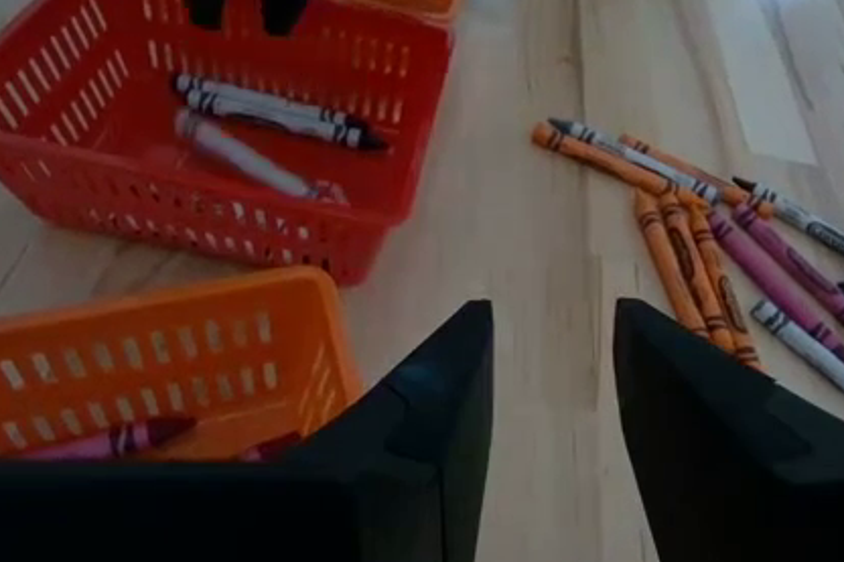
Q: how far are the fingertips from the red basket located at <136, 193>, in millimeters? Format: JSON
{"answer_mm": 168}
